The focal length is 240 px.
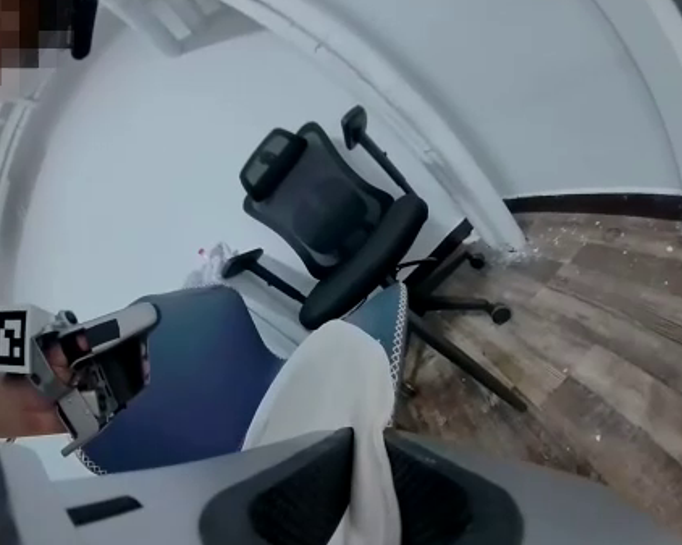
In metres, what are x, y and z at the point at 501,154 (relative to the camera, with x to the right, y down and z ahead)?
(0.607, -0.482, 0.809)

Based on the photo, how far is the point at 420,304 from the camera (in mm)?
877

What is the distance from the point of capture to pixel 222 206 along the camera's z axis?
1.193 metres

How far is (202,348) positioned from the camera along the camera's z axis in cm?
47.2

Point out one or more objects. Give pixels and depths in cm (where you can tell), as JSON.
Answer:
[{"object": "blue chair", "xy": [185, 363], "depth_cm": 43.8}, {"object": "wooden floor", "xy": [661, 330]}, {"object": "black office chair", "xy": [330, 223], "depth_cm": 106.5}, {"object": "white cushion", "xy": [330, 379]}, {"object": "white wall", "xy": [500, 39]}]

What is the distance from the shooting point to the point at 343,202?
3.417ft

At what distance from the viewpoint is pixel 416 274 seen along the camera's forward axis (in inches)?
49.94

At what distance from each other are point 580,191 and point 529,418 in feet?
2.411

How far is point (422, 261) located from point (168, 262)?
52.96 inches

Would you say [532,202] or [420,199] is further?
[532,202]

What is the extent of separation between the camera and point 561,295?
522 millimetres

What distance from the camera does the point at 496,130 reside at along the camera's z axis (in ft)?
2.406

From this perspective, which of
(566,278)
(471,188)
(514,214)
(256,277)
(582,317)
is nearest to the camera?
(582,317)

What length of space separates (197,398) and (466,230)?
136.3 centimetres

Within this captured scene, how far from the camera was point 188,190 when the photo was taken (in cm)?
117.3

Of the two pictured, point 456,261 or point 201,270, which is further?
point 456,261

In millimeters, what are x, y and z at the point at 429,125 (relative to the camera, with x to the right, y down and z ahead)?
(274, -491, 728)

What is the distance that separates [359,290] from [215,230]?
93.4cm
